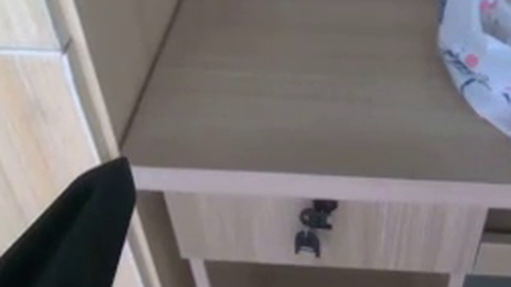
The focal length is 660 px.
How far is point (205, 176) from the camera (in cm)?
55.5
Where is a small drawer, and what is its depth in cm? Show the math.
Location: (388, 235)
Endpoints: (175, 227), (478, 240)
Apparent size = sqrt((478 - 175)**2 + (240 - 227)**2) = 303 px
Physical size ~ 28.5 cm
Distance from the camera = focal length * physical size / apparent size = 660 * 28.5 / 303 = 62.1 cm
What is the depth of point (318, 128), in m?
0.59
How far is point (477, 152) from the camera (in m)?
0.57
